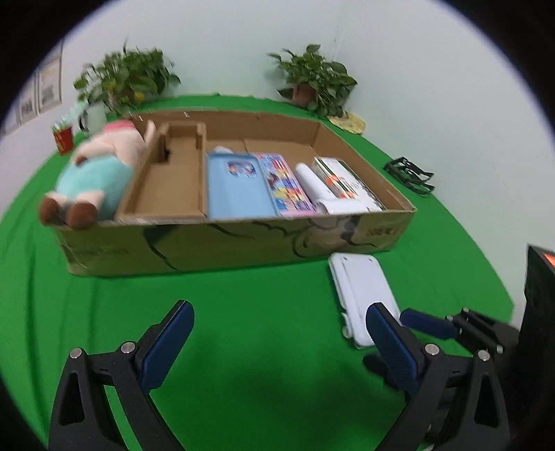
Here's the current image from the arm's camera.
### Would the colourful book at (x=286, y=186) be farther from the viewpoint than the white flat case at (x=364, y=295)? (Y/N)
Y.

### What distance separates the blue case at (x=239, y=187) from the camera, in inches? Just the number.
9.5

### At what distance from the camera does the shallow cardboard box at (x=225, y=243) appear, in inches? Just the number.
6.9

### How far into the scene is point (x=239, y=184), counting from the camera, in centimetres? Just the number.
24.6

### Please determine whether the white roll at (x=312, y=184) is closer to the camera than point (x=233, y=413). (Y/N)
N.

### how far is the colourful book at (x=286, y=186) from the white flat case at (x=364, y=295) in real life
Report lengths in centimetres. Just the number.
16.2

